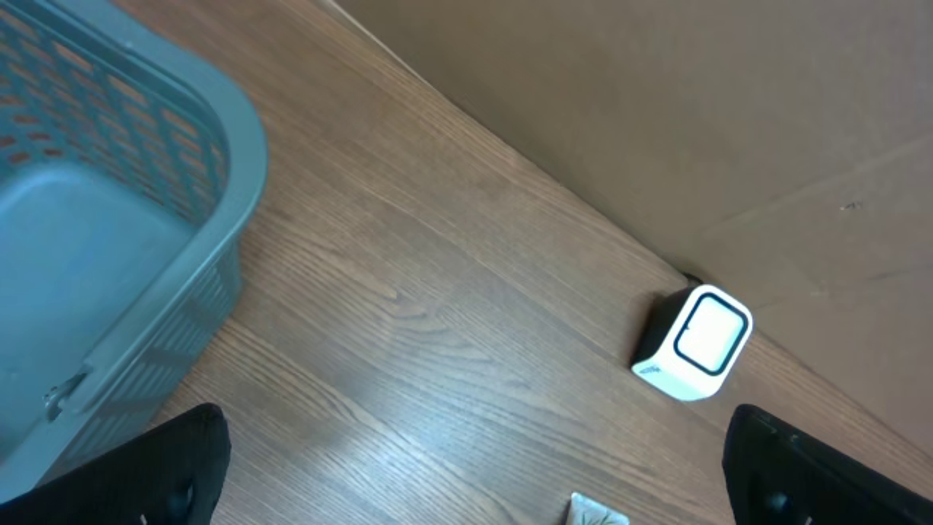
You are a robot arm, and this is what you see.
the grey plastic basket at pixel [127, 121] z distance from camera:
33 cm
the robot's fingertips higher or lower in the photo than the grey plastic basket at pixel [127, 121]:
lower
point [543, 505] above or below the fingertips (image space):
below
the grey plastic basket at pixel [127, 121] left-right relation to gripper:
left
